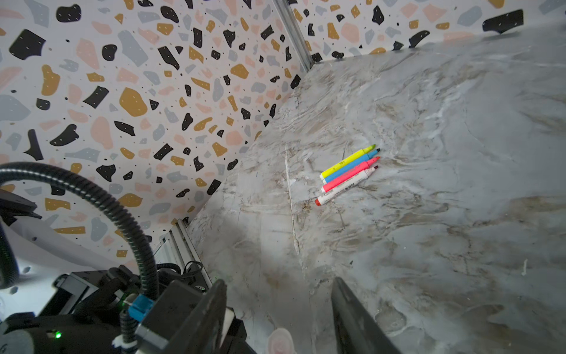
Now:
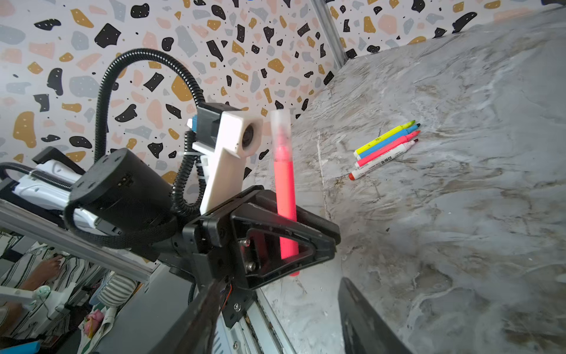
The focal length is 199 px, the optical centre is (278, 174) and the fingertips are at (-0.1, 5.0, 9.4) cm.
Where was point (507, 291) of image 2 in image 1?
[450, 330]
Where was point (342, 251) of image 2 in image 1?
[310, 284]
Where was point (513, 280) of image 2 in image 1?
[454, 320]
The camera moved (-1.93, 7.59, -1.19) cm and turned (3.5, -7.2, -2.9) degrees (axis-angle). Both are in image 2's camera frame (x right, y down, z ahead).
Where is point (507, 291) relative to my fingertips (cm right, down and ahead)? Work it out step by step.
In image 1: (450, 330)
Lens distortion: small
Without the rotation = (450, 330) rotated by (-3.5, 7.2, 2.9) degrees = (501, 385)
Disparity in y = 385 - 291 = 94 px
Pixels from centre = 385 - 174 = 211 px
Depth = (focal length * move down - pixels from centre * move ahead) / disparity = (199 * 7.59 - 211 * (-1.19)) / 94 = (1510.41 - (-251.09)) / 94 = 1761.5 / 94 = 18.7 cm
Right of the camera ≈ 21.6 cm
Down from the camera ≈ 10.2 cm
Offset = (right, down, depth) - fingertips = (21.6, 10.2, 18.7) - (-0.1, 5.0, 9.4) = (21.7, 5.2, 9.3) cm
Is that point where the fingertips would close? no
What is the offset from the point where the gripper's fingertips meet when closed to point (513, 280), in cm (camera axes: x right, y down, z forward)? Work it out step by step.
In image 1: (454, 320)
Lens distortion: small
Without the rotation = (454, 320) rotated by (-3.5, 7.2, 2.9) degrees = (507, 373)
Disparity in y = 373 - 280 = 93 px
Pixels from centre = 373 - 174 = 199 px
Depth = (focal length * move down - pixels from centre * move ahead) / disparity = (199 * 7.59 - 199 * (-1.19)) / 93 = (1510.41 - (-236.81)) / 93 = 1747.22 / 93 = 18.8 cm
Right of the camera ≈ 22.2 cm
Down from the camera ≈ 9.4 cm
Offset = (right, down, depth) - fingertips = (22.2, 9.4, 18.8) - (-0.1, 5.0, 9.4) = (22.3, 4.4, 9.4) cm
Is that point where the fingertips would close? no
